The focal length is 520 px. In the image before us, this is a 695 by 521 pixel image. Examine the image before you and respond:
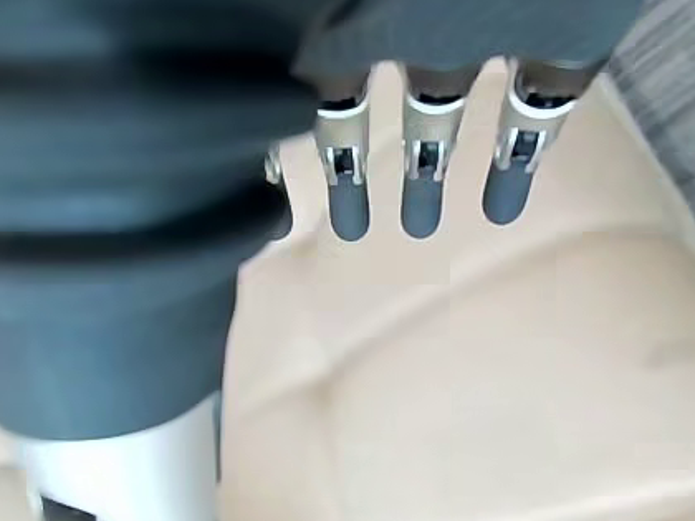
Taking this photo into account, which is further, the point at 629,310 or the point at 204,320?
the point at 629,310

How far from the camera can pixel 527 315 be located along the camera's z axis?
40.7 cm

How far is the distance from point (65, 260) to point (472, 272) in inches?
16.72

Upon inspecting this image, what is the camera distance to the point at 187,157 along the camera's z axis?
51mm

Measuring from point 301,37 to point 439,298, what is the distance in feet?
1.376

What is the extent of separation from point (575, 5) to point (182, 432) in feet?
0.275

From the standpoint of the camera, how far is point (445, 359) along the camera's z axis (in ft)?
1.438

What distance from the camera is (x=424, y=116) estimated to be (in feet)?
0.477

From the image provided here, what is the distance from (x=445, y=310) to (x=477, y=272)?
41mm

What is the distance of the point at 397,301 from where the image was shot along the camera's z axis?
1.643 feet

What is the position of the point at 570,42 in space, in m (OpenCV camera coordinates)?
(0.036, -0.035, 0.093)

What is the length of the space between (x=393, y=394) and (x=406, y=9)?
16.64 inches

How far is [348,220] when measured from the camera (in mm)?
190

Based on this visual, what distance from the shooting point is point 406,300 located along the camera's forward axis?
494 millimetres

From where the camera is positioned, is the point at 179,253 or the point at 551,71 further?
the point at 551,71

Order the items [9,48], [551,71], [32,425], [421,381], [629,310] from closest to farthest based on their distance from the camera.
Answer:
1. [9,48]
2. [32,425]
3. [551,71]
4. [629,310]
5. [421,381]

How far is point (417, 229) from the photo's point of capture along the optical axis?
0.633ft

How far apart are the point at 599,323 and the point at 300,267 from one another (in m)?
0.347

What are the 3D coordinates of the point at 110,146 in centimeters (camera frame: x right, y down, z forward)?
(-2.1, -1.0, 4.7)

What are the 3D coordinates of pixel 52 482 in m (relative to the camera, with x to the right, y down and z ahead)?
(-0.041, 0.031, 0.068)

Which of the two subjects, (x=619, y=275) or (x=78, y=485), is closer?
(x=78, y=485)

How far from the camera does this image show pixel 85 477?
66 millimetres

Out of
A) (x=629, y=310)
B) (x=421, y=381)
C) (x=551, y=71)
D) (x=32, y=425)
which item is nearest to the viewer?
(x=32, y=425)
